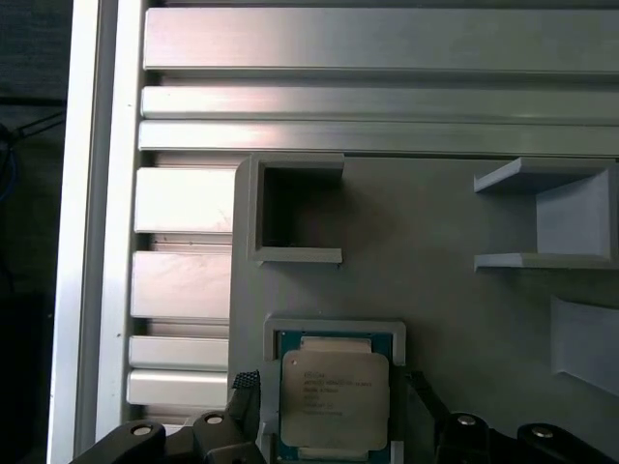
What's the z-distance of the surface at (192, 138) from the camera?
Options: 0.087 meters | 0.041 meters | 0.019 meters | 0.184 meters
0.184 meters
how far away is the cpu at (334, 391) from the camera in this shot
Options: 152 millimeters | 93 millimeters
152 millimeters
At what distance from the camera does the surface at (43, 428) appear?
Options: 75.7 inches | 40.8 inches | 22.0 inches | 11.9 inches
40.8 inches
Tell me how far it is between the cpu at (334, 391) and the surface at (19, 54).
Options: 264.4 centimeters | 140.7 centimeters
140.7 centimeters
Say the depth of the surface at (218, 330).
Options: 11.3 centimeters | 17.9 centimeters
17.9 centimeters
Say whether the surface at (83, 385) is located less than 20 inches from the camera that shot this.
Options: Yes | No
Yes
